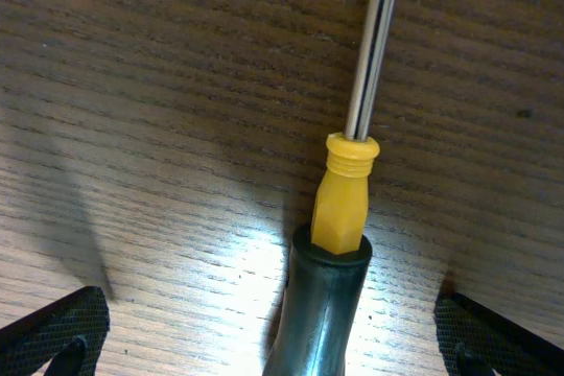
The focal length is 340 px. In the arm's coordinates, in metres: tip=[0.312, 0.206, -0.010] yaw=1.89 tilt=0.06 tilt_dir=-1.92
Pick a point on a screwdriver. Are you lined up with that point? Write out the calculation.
Screwdriver: pixel (331, 249)
Going straight down, the gripper lands at: (271, 308)
Offset right in the picture ≈ 0.013 m
Offset up in the picture ≈ 0.028 m
Picture right, in the arm's axes = (cos(yaw), sin(yaw)) = (cos(1.89), sin(1.89)) = (-0.314, 0.949)
Picture up, in the arm's axes = (-sin(yaw), cos(yaw)) = (-0.949, -0.314)
Move = offset right × picture right + offset up × picture up = 0.013 × (-0.314, 0.949) + 0.028 × (-0.949, -0.314) = (-0.031, 0.004) m
New position = tip + move = (0.312, 0.206) + (-0.031, 0.004) = (0.281, 0.210) m
Length of the move = √((-0.031)² + 0.004²) = 0.031 m
Lined up (within 0.02 m)? 0.031 ≥ 0.02, so no
